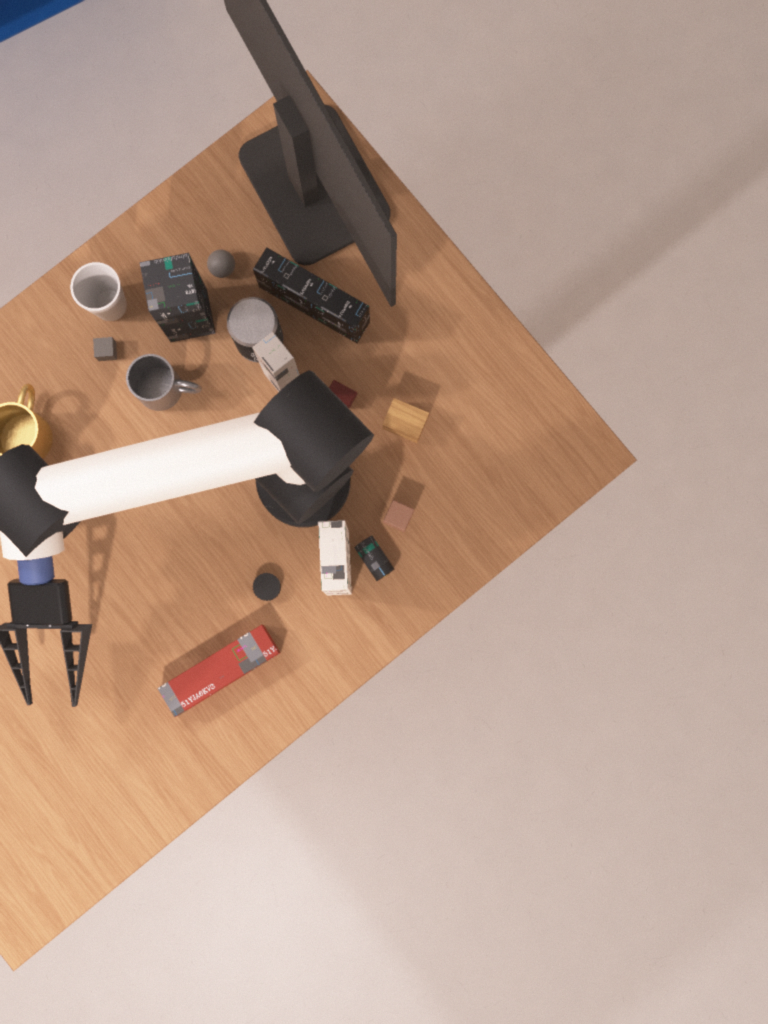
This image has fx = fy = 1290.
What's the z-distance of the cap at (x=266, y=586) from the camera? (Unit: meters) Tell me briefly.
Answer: About 1.92 metres.
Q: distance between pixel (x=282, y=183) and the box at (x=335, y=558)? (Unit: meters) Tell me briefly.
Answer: Roughly 0.62 metres.
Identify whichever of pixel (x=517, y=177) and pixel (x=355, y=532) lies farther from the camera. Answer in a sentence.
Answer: Pixel (x=517, y=177) is deeper.
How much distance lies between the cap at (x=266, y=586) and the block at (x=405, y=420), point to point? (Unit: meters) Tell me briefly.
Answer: Close to 0.32 metres.
